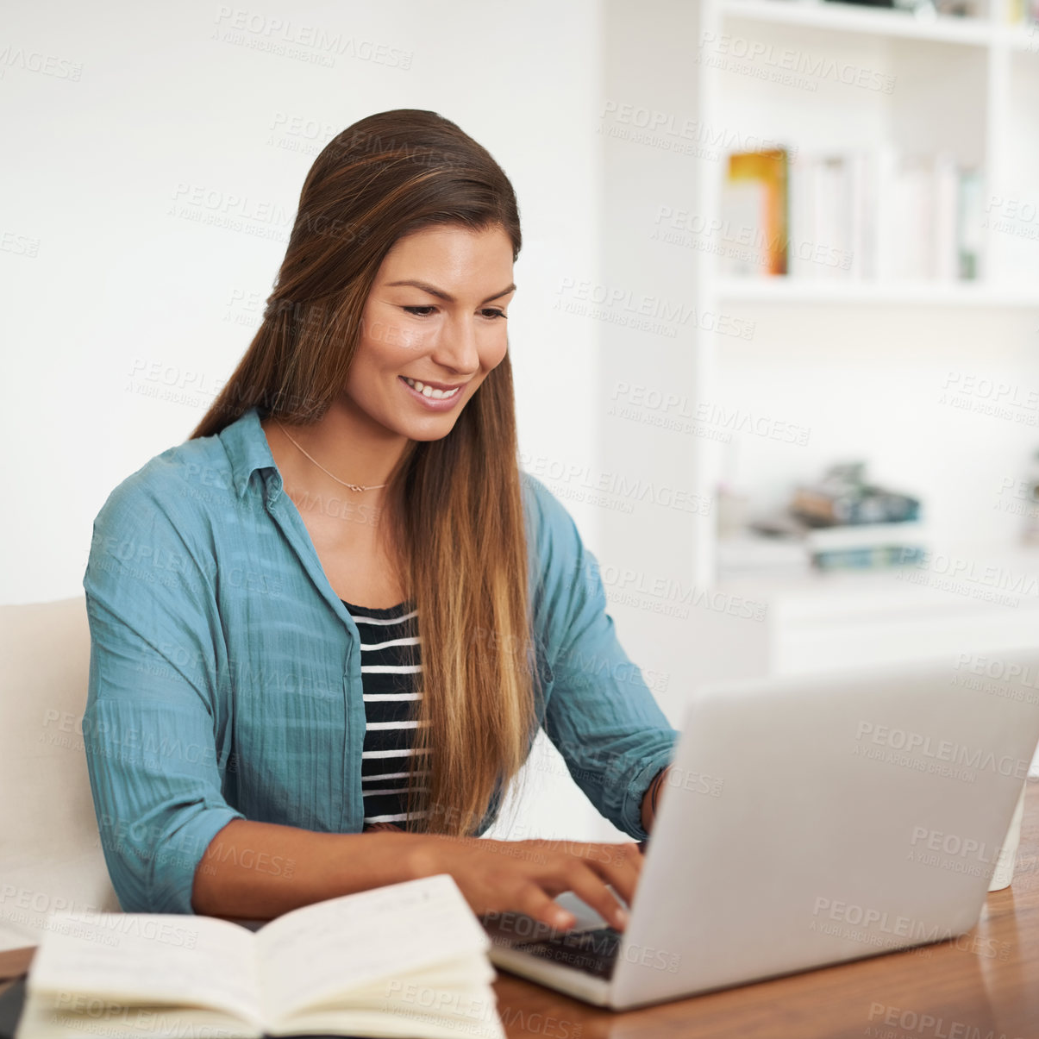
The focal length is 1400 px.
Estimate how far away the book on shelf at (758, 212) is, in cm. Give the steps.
Endpoints: (754, 150), (754, 275)
Real size ≈ 24.6 cm
Apparent size = 275 - 150 = 125 px
Distance from the camera = focal length · real size / apparent size = 1400 · 24.6 / 125 = 275.5 cm
